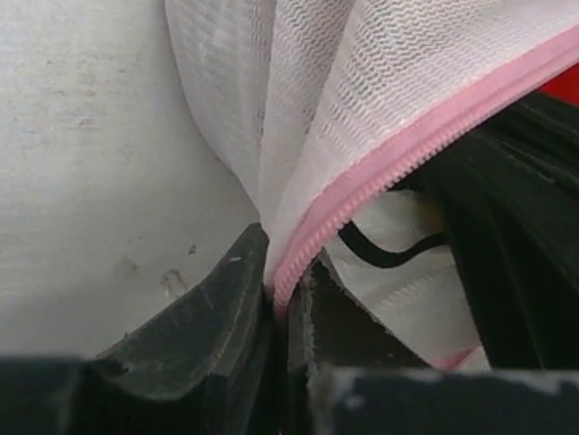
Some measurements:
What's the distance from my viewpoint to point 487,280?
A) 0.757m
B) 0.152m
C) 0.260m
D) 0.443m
B
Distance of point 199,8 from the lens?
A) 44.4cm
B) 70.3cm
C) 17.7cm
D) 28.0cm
C
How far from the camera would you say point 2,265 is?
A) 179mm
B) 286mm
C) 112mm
A
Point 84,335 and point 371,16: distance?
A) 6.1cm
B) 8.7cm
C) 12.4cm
C
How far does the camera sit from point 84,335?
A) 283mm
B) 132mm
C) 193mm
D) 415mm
C
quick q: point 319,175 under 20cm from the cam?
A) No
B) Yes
B
